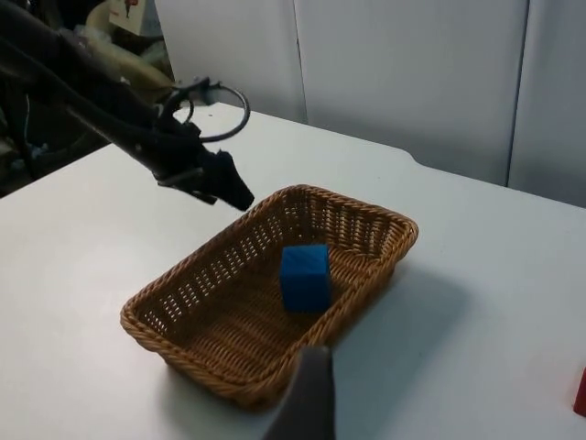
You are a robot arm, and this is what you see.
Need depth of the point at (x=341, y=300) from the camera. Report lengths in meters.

0.539

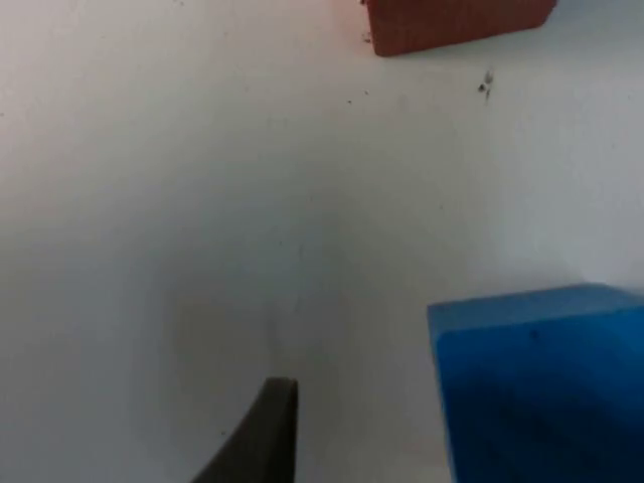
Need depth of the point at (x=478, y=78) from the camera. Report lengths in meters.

0.186

